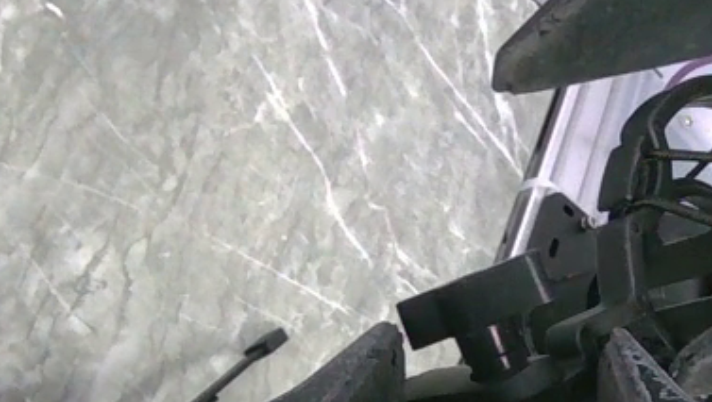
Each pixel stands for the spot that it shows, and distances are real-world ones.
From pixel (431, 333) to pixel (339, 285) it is 321 millimetres.
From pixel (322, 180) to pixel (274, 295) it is 75 millimetres.
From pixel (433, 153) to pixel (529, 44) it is 330 millimetres.
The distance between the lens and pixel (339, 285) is 463 millimetres.
